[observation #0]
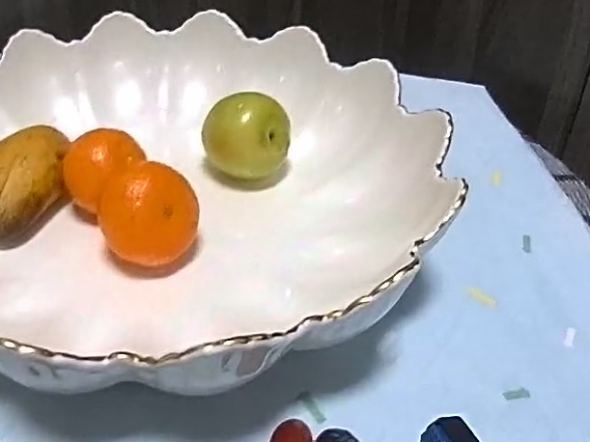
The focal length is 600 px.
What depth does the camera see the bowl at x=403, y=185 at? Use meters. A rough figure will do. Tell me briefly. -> Somewhere near 0.27 m.
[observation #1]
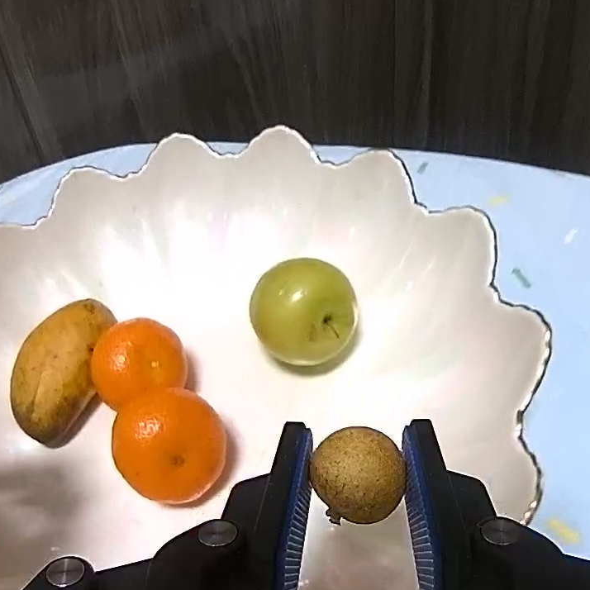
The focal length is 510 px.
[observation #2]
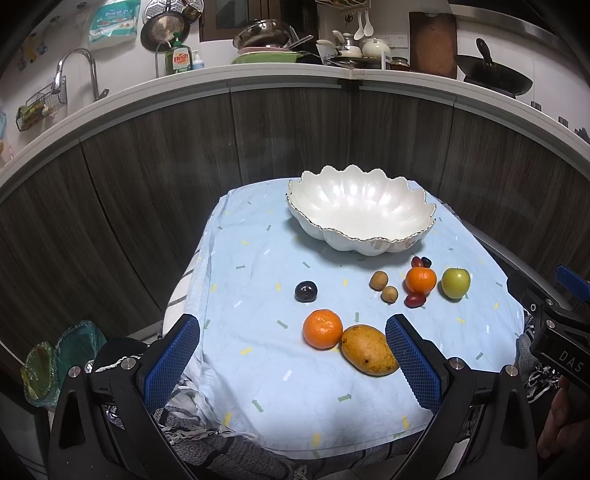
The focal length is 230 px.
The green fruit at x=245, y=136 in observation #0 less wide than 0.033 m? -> no
